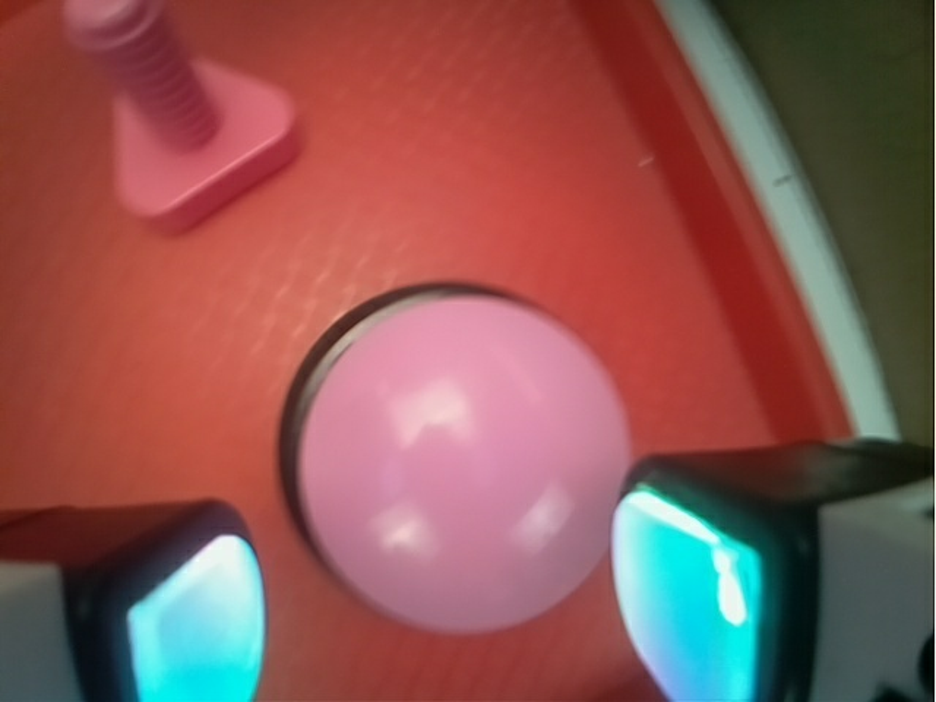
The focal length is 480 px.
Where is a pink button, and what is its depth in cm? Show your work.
Position in the image: (462, 442)
Opposite edges: (411, 623), (494, 297)
Span in pixels = √((494 - 411)² + (623 - 297)²) = 336 px
True span ≈ 7.1 cm
Depth = focal length · true span / span in pixels = 480 · 7.1 / 336 = 10.1 cm
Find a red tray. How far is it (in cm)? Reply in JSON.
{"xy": [528, 146], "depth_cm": 14.5}
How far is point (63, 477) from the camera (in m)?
0.121
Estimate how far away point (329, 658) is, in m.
0.127
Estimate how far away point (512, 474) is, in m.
0.100
